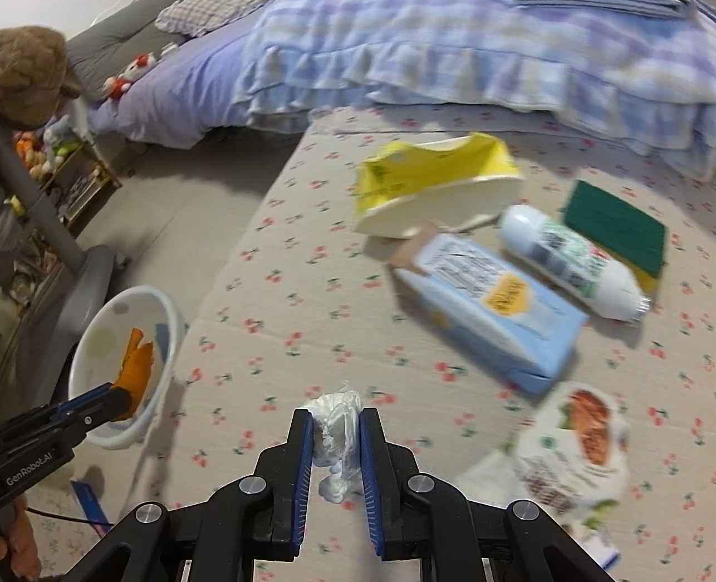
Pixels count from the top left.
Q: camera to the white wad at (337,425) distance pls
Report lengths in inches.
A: 4.7 inches
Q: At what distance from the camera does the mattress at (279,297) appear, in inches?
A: 10.6 inches
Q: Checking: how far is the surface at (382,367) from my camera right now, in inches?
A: 8.5 inches
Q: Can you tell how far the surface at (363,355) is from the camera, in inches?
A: 8.8 inches
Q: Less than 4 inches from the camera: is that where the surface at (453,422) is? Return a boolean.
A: false
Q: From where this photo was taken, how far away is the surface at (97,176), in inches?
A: 48.9 inches
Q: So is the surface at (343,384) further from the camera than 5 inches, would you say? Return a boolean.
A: true
